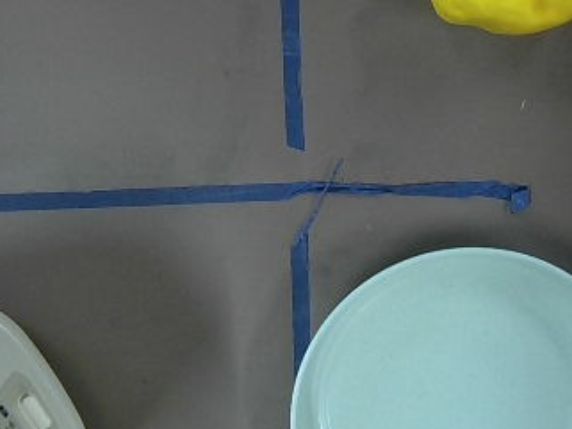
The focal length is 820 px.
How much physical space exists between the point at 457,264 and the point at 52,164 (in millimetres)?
232

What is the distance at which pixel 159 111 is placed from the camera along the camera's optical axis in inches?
17.99

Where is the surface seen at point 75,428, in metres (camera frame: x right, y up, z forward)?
(-0.113, -0.115, 0.456)

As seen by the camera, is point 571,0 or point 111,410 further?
point 111,410

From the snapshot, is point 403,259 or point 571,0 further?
point 403,259

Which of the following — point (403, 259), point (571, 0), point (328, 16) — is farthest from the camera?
point (403, 259)

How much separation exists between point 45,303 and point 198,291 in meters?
0.087

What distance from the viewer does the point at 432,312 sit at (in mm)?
473

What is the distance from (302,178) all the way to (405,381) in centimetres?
13.3

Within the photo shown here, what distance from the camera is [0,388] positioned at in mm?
399

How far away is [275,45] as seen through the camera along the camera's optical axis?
450 mm

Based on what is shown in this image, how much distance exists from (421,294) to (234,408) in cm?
13.0

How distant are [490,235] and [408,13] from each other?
13.6 cm

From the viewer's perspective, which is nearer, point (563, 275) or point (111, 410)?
point (563, 275)

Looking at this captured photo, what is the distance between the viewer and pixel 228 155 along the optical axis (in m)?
0.463

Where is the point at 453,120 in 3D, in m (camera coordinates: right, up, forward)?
(0.094, 0.053, 0.458)

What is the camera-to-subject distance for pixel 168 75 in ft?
1.486

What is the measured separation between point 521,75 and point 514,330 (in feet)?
0.481

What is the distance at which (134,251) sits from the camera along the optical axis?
474 millimetres

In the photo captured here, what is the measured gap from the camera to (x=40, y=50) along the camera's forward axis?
0.450 m

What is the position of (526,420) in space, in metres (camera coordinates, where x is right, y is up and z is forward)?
(0.142, -0.122, 0.489)

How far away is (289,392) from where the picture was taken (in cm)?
49.3

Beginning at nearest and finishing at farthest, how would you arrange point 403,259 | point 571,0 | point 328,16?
point 571,0 < point 328,16 < point 403,259
